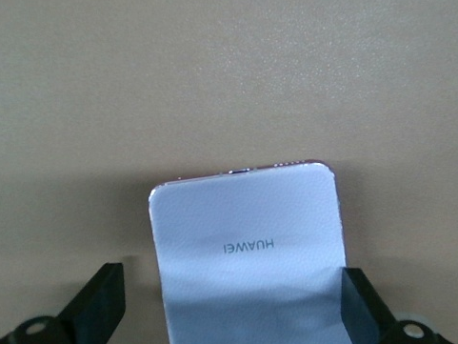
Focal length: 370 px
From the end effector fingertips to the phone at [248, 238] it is 3.1 centimetres.
